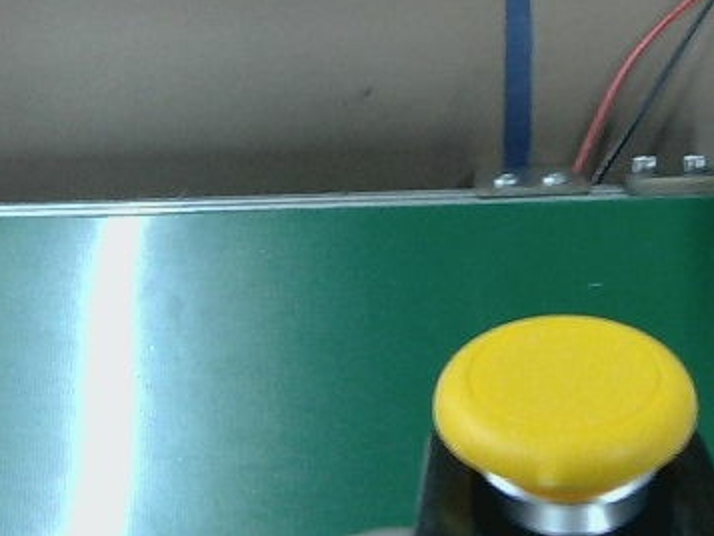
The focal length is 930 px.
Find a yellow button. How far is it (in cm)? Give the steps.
Pixel: (569, 405)
Edges: (457, 354), (676, 453)
Size in pixels = sqrt((676 - 457)**2 + (453 - 354)**2) = 240 px
Physical size ~ 3.7 cm
Distance from the camera = focal length * physical size / size in pixels = 930 * 3.7 / 240 = 14.3 cm
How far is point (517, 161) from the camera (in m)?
0.370
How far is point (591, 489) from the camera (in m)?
0.130
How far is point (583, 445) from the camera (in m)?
0.131
